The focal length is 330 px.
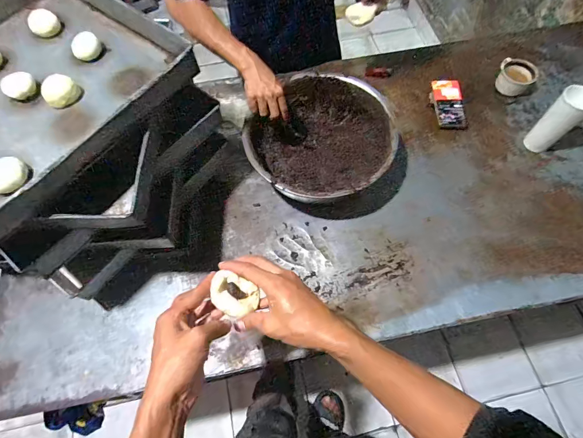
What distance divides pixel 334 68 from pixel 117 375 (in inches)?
38.53

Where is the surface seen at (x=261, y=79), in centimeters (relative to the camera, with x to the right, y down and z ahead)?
(-6.4, -29.7, 71.5)

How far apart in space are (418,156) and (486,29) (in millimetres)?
1241

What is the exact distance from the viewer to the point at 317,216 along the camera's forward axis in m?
0.823

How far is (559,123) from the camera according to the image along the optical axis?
794mm

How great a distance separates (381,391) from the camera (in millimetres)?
374

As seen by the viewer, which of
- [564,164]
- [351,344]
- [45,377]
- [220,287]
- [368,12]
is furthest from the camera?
[564,164]

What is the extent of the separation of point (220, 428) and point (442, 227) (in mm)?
1176

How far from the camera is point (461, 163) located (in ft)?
2.957

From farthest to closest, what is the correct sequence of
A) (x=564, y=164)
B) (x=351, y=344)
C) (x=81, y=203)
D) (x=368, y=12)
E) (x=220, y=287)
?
(x=564, y=164)
(x=368, y=12)
(x=81, y=203)
(x=220, y=287)
(x=351, y=344)

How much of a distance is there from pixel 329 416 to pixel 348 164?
0.979m

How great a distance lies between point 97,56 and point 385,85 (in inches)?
28.63

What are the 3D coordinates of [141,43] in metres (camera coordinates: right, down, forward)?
(-0.292, -0.340, 0.651)

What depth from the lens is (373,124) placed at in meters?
0.850

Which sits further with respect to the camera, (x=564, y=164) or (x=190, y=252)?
(x=564, y=164)

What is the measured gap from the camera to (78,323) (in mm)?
729

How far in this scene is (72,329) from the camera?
0.726 m

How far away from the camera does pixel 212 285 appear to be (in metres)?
0.442

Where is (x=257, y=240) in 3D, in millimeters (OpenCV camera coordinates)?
(-81, 51, 794)

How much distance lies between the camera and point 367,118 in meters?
0.854

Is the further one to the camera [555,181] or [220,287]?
[555,181]

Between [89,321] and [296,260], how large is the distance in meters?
0.472

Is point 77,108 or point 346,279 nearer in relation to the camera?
point 77,108
